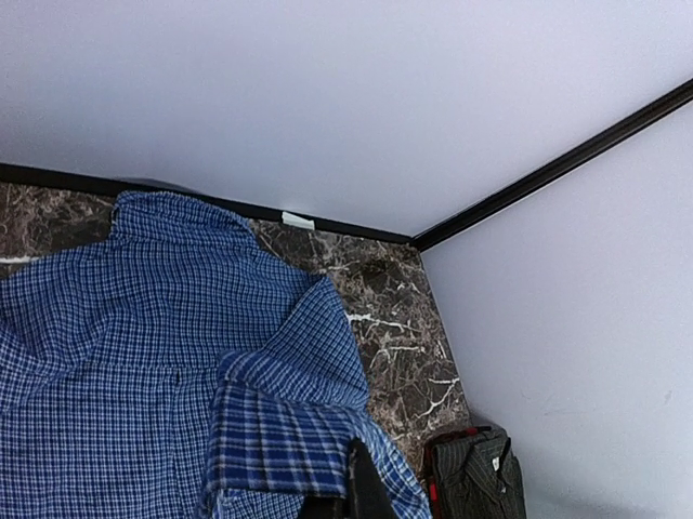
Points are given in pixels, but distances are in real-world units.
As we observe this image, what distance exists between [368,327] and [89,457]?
1.403 feet

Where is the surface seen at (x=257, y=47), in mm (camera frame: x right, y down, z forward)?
(-70, -188, 283)

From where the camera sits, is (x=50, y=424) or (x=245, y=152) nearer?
(x=50, y=424)

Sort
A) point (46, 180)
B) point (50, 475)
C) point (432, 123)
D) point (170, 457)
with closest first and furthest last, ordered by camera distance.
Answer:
point (50, 475)
point (170, 457)
point (46, 180)
point (432, 123)

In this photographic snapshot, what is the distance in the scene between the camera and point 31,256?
264mm

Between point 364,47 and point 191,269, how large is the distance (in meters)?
0.282

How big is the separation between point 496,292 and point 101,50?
781mm

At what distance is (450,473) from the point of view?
0.511 metres

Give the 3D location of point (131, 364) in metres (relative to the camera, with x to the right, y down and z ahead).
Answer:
(-0.184, 0.093, 0.289)

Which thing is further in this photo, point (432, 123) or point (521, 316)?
point (521, 316)

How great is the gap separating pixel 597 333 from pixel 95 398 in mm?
780

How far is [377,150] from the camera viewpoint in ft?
1.602

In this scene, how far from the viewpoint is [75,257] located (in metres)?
0.287

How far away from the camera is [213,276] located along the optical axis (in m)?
0.383

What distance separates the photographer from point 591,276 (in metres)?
0.604

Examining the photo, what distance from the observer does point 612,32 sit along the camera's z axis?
0.323m

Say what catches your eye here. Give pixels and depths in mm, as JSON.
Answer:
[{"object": "folded black pinstripe shirt", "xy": [476, 476], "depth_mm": 514}]

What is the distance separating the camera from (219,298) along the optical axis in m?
0.384
